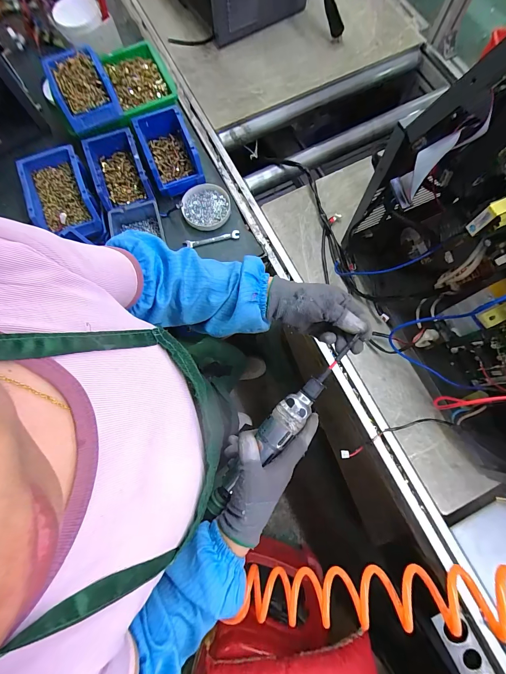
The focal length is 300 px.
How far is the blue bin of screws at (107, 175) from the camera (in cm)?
62.3
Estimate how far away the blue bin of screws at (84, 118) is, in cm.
59.8
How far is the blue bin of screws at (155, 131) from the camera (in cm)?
64.6
